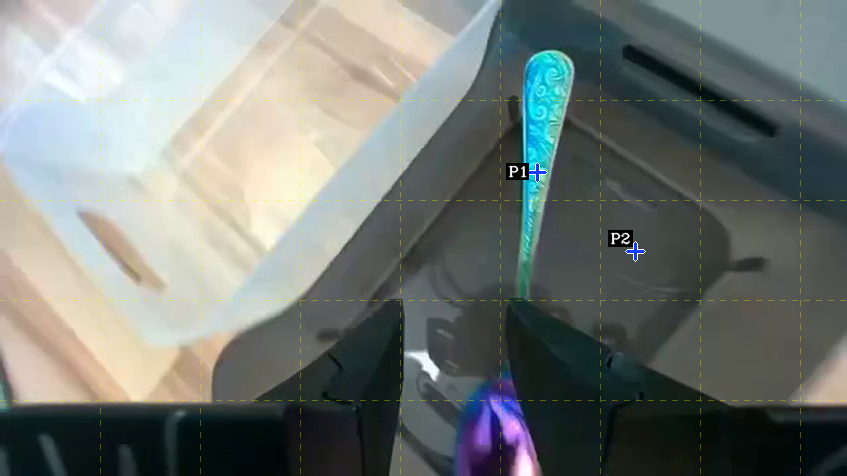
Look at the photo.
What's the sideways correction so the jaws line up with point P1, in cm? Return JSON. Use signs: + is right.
{"right_cm": 3.9}
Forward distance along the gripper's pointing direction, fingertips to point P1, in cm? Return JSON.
{"value_cm": 8.7}
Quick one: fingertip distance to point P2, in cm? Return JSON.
{"value_cm": 13.3}
